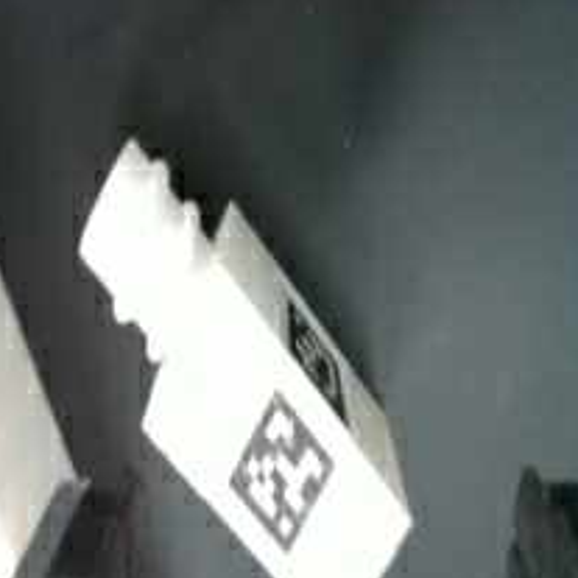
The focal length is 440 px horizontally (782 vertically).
1. For this image, determine the depth of point (40, 9). Answer in m. Answer in JSON.
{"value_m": 0.11}
2. Looking at this photo, what's the depth of point (71, 498)? Answer in m. Answer in JSON.
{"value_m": 0.08}
3. Give me the depth of point (540, 456). Answer in m. Answer in JSON.
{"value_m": 0.14}
4. What is the depth value of point (263, 272)? Answer in m. Answer in JSON.
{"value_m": 0.12}
